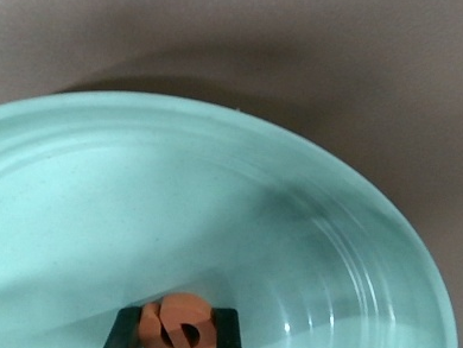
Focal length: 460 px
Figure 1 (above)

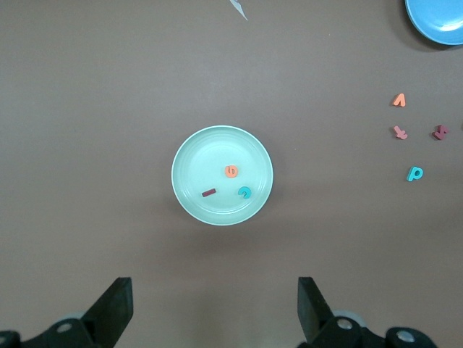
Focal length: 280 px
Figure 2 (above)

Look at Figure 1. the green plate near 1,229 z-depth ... 13.5 cm
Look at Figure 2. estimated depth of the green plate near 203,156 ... 55.7 cm
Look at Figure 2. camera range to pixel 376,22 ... 52.9 cm
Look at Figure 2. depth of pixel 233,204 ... 57.1 cm
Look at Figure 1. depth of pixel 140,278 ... 14.5 cm
